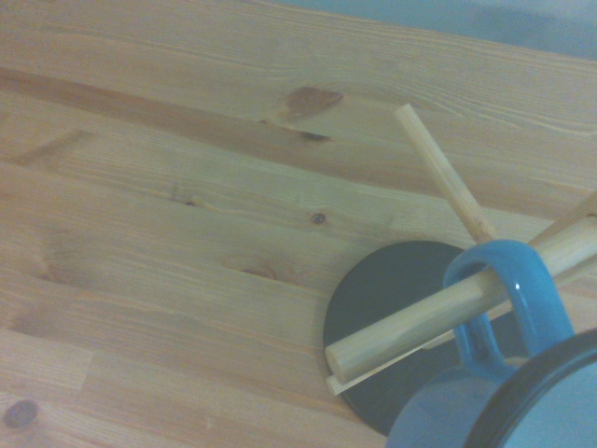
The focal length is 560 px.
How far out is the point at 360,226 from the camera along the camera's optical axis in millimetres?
480

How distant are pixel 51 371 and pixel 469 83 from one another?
1.430ft

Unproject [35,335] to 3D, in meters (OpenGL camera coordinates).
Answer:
(-0.211, -0.085, -0.461)

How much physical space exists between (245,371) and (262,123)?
0.22 metres

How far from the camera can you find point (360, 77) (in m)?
0.53

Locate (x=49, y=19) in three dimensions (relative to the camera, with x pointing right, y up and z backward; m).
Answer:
(-0.245, 0.211, -0.566)

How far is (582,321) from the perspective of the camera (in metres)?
0.45

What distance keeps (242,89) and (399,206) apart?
18.4 cm

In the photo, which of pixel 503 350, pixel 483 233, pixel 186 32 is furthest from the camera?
pixel 186 32

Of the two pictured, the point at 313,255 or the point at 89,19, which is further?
the point at 89,19

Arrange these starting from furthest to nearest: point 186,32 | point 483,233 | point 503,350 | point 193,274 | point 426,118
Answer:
point 186,32 → point 426,118 → point 193,274 → point 503,350 → point 483,233

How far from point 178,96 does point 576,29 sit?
2.242 feet

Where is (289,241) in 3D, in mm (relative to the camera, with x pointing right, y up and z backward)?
(-5, -9, -478)

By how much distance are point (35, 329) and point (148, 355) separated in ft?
0.32

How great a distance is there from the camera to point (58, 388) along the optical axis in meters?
0.45

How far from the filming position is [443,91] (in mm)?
519

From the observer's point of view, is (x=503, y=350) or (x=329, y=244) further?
(x=329, y=244)

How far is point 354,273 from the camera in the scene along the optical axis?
0.46m

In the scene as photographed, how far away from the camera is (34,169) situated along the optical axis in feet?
1.68

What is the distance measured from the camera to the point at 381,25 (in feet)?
1.79

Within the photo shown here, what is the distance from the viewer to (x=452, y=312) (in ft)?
0.46

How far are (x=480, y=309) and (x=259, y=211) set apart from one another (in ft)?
1.16
